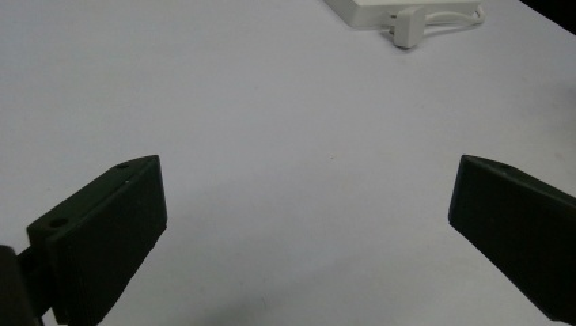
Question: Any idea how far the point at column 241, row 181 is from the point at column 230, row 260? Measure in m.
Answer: About 0.045 metres.

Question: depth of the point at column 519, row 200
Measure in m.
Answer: About 0.074 metres.

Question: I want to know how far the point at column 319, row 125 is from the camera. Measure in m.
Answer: About 0.210 metres.

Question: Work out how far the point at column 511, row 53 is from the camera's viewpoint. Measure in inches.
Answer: About 14.5 inches.

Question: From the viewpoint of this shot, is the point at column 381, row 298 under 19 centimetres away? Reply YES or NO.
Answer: YES.

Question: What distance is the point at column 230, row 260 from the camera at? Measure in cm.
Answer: About 14.1 centimetres.

